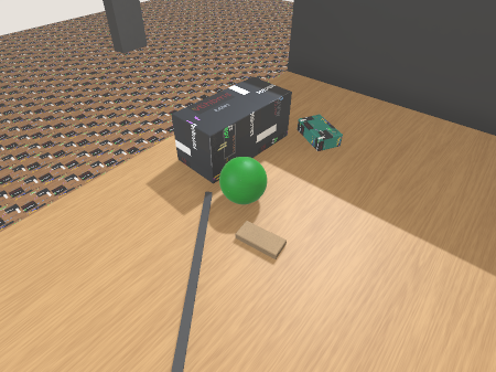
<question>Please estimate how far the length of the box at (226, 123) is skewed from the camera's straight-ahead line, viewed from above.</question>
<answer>Approx. 42°.</answer>
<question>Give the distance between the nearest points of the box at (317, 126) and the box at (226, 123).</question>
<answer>Approx. 2.2 cm.</answer>
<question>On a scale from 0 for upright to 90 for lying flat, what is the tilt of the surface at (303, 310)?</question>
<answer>Approx. 90°.</answer>
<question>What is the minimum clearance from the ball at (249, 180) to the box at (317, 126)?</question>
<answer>Approx. 11.6 cm.</answer>
